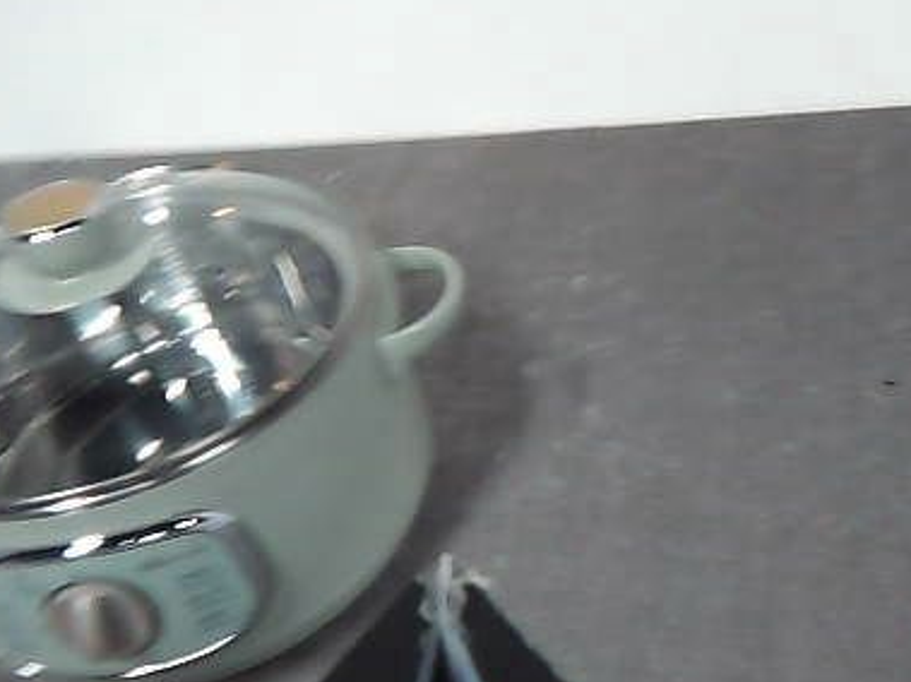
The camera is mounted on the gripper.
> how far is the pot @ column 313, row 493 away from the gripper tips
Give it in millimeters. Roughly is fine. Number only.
301
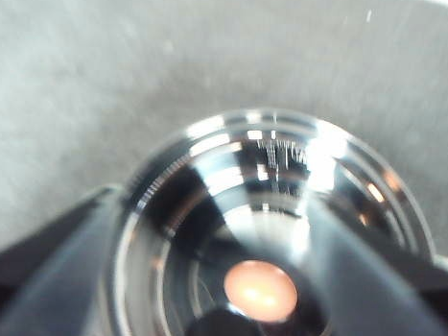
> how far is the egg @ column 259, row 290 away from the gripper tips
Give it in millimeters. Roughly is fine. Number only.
287
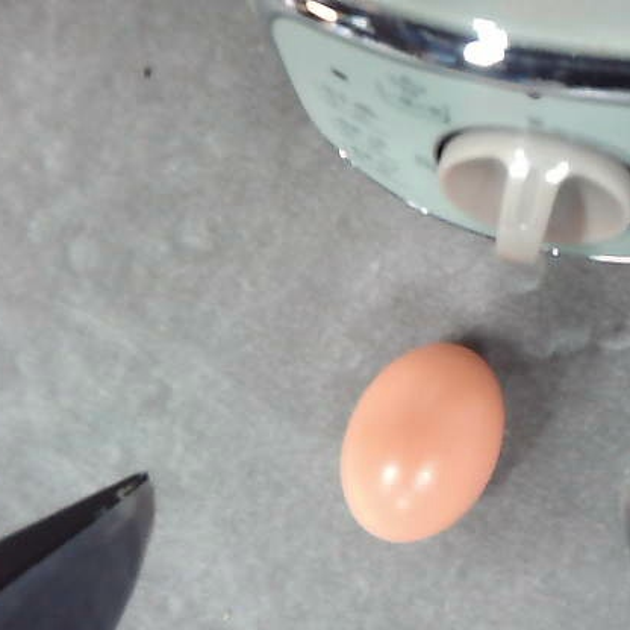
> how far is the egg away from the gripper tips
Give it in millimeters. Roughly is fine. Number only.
48
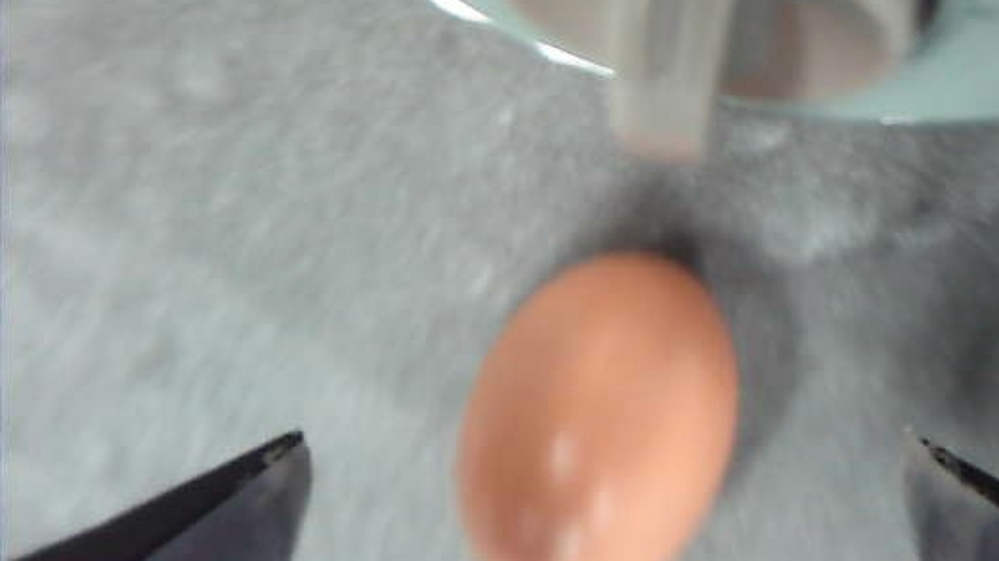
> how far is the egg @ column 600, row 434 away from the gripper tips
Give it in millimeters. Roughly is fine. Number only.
9
